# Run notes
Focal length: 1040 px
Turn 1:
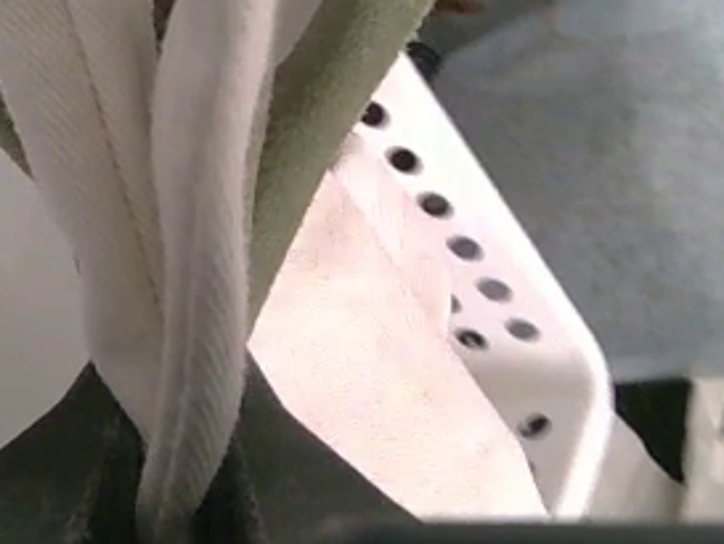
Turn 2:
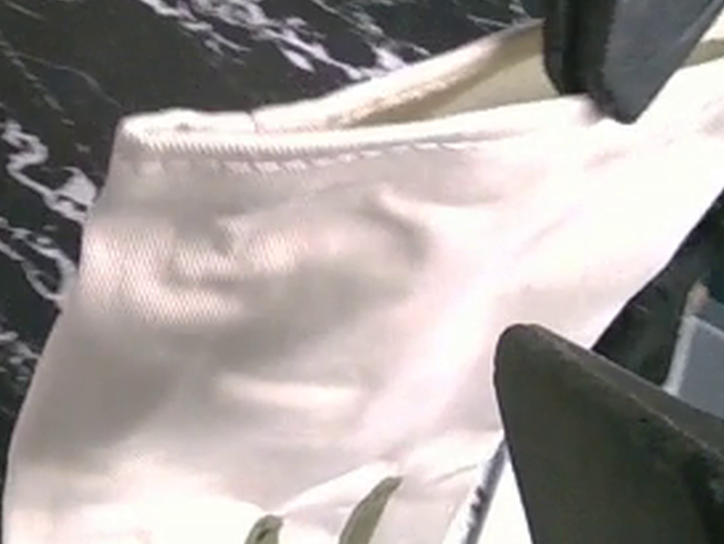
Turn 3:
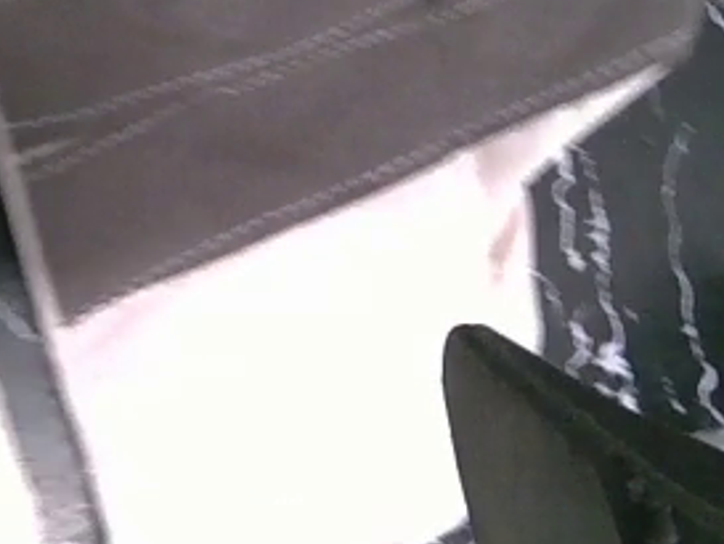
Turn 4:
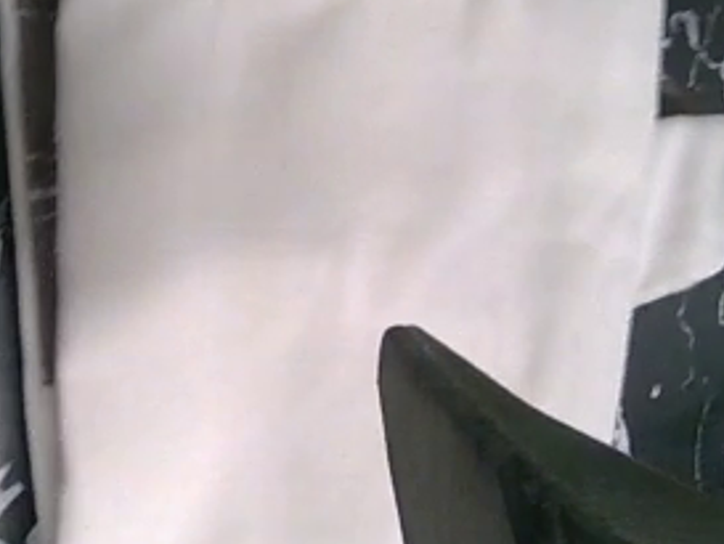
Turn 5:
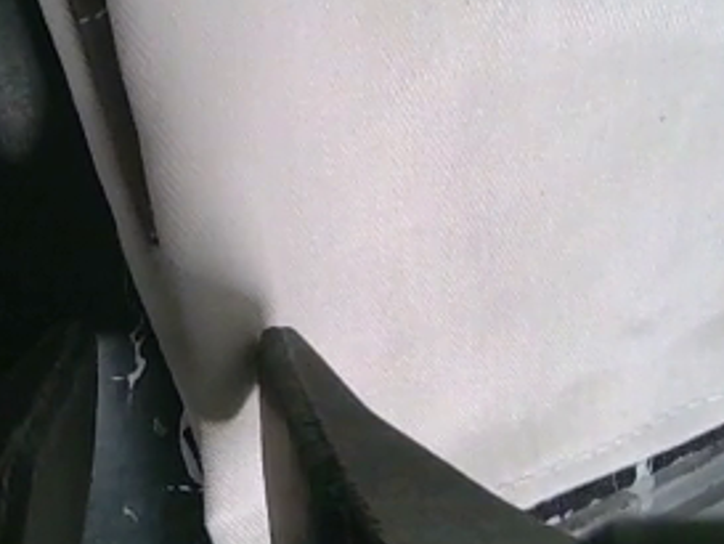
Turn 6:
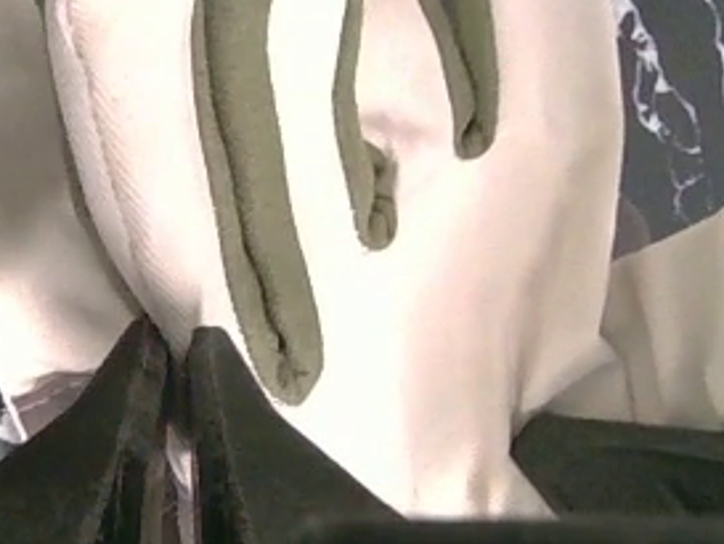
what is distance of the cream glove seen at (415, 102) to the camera ~20.0 cm
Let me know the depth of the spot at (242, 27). ~14.5 cm
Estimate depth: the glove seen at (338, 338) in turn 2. ~16.9 cm
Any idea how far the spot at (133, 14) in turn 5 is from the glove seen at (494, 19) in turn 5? ~6.1 cm
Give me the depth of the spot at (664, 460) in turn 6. ~21.5 cm
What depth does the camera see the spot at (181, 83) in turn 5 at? ~13.4 cm
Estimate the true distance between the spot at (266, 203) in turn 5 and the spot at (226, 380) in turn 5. ~2.8 cm
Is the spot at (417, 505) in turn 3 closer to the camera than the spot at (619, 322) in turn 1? Yes
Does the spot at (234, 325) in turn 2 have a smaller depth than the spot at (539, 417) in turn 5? Yes
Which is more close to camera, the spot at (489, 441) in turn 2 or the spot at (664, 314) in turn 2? The spot at (489, 441) in turn 2
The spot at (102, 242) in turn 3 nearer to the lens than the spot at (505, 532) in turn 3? No
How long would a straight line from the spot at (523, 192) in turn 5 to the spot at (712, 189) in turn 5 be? ~4.5 cm
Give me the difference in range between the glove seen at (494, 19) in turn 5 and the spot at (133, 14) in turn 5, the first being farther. ~3.6 cm
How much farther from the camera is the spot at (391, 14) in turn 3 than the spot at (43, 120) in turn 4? 6.9 cm
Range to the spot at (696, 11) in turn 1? ~33.9 cm
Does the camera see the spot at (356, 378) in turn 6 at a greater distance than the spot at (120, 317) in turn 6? Yes
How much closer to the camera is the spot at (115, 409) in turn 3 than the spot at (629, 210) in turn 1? 8.9 cm
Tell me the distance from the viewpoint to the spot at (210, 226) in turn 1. ~9.0 cm
